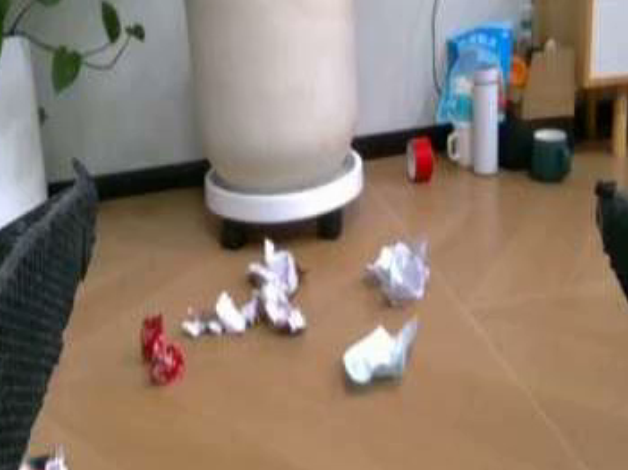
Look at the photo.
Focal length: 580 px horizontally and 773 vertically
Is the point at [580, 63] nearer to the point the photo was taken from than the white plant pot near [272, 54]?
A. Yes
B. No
B.
